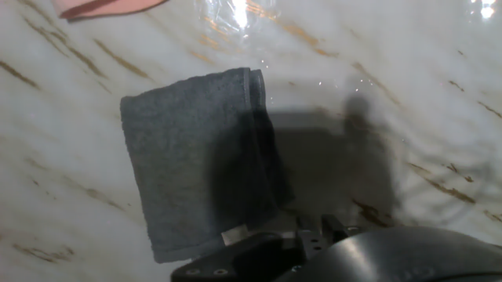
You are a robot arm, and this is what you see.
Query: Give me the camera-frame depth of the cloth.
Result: ~38.2 centimeters
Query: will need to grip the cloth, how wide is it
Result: ~16.2 centimeters
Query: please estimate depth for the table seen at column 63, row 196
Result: ~43.2 centimeters
